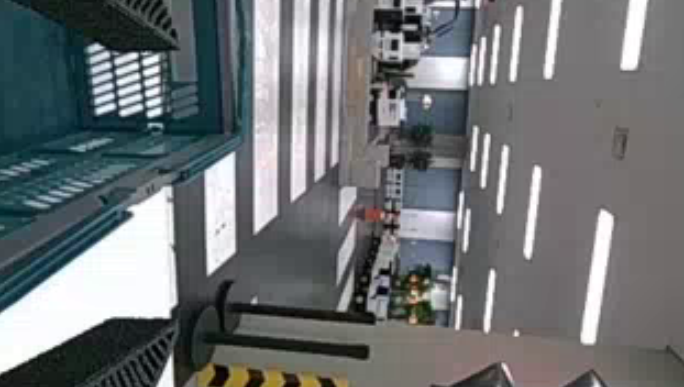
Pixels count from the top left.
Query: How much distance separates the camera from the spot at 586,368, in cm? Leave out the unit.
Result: 266.0
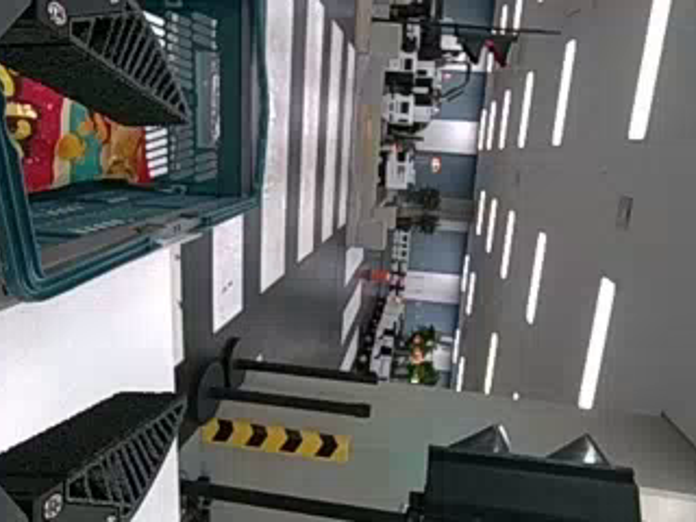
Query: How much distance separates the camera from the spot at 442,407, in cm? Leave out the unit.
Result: 288.0
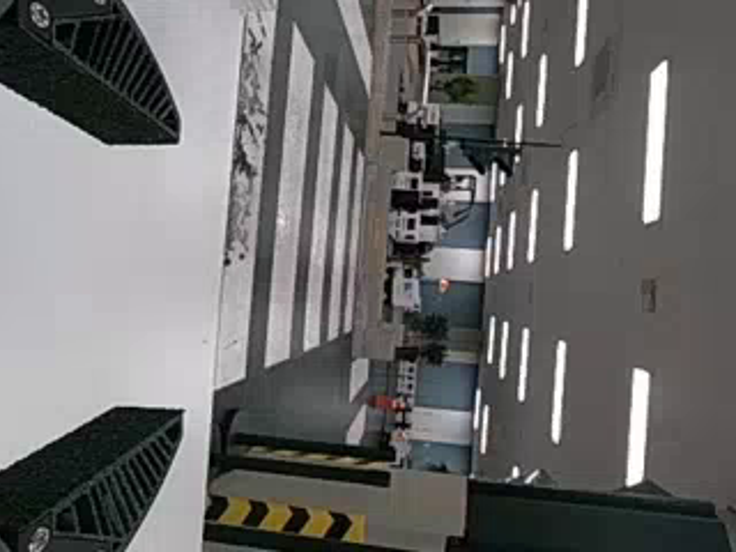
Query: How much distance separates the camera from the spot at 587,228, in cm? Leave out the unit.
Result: 559.0
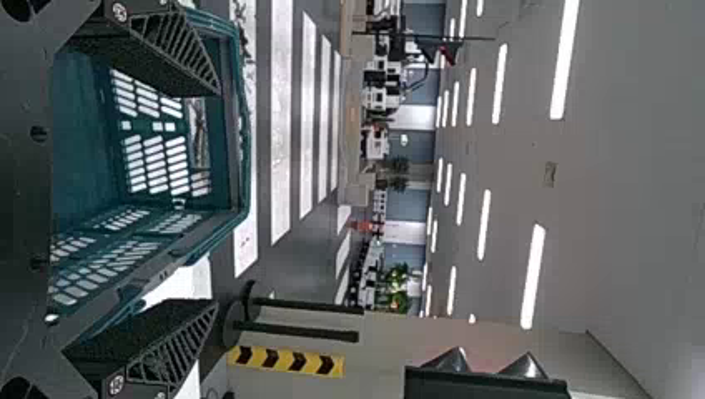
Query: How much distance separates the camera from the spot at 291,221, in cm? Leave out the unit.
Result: 381.1
